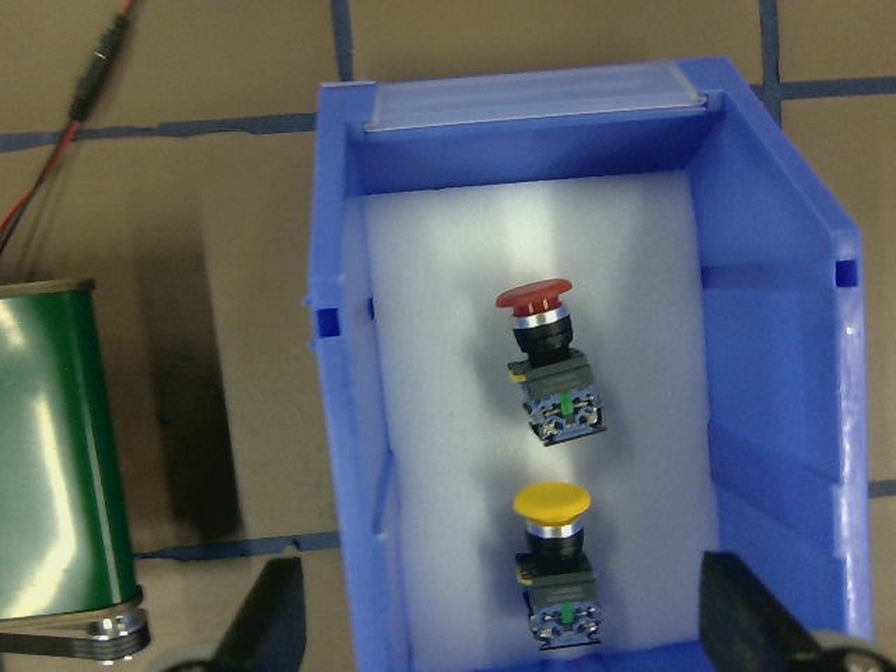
Determine if the end effector, advanced 0.22 m along its pointing direction, would still be short of the yellow button at <552, 504>. Yes or no?
Answer:
no
Are the gripper and the yellow button at <552, 504> aligned to within 0.025 m? Yes or no?
Answer:
no
